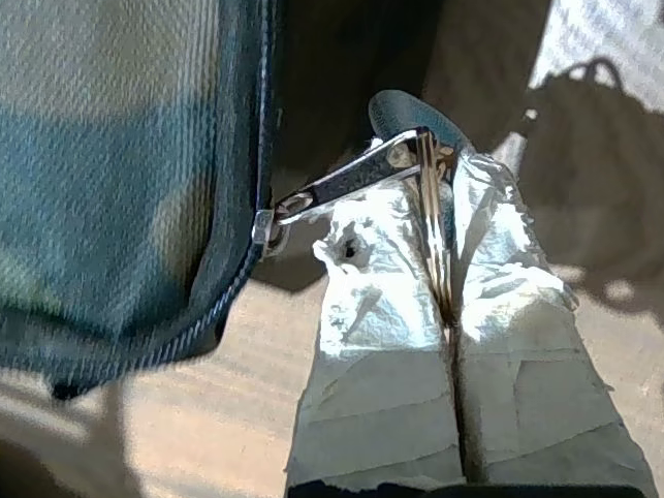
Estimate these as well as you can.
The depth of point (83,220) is 117 mm.
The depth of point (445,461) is 72 mm.
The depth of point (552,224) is 254 mm.
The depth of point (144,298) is 121 mm.
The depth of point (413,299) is 87 mm.
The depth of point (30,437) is 414 mm.
